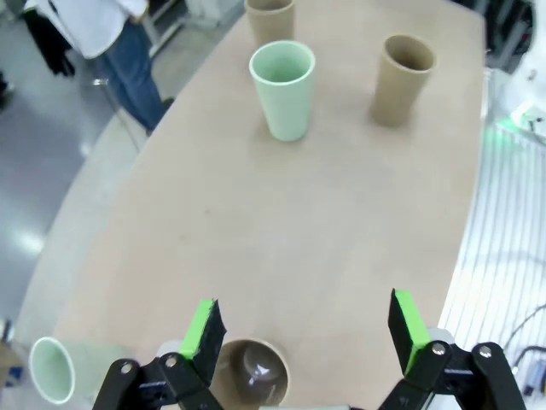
the mint green cup at x=284, y=90 observed depth: 0.39 m
the spot at pixel x=194, y=61 behind the spot at pixel x=251, y=16 (depth): 1.38 m
depth of the brown cup at x=250, y=371: 0.40 m
